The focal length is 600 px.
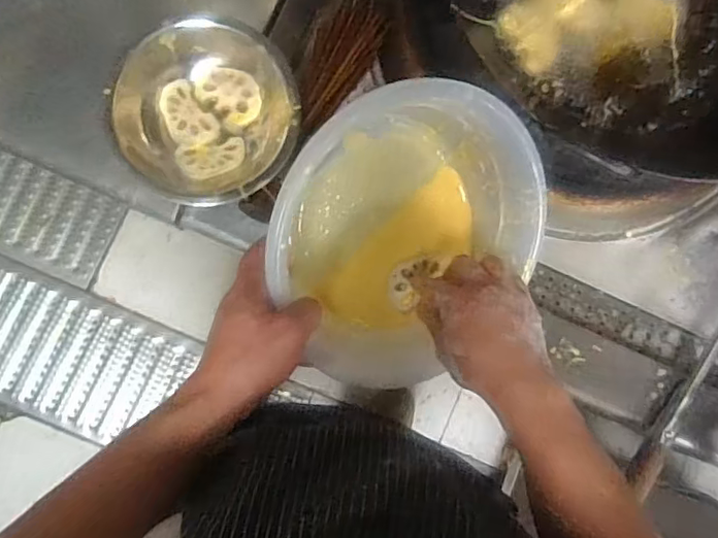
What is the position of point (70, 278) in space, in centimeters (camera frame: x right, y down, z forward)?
(-63.9, 2.2, 132.2)

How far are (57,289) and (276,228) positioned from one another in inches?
42.20

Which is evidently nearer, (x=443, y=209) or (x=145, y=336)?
(x=443, y=209)

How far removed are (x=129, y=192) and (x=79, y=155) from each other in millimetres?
73

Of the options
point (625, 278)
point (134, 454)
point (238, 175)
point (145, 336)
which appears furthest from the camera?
point (145, 336)

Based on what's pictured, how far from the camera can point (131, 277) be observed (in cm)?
133.5

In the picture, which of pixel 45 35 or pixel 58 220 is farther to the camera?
pixel 58 220

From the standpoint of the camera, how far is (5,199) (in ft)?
4.329

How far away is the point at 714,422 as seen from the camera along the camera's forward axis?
0.686m

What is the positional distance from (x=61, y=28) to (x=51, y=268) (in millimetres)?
795

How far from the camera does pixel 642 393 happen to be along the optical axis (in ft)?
2.236

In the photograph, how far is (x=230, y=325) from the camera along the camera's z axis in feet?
1.396

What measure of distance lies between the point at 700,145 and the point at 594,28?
225 millimetres

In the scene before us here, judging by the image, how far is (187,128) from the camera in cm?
63.0

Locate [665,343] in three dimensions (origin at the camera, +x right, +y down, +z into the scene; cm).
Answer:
(37.8, 9.2, 73.5)

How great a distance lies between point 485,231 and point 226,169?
27.6 cm

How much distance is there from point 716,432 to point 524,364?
379 millimetres

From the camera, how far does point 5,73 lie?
0.652 m

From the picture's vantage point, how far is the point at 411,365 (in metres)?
0.539

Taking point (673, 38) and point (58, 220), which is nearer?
point (673, 38)

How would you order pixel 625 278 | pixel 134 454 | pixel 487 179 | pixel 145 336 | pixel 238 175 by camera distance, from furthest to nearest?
pixel 145 336
pixel 625 278
pixel 238 175
pixel 487 179
pixel 134 454

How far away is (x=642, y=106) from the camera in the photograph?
62.5 centimetres

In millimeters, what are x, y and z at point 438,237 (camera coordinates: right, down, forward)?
(81, -32, 603)
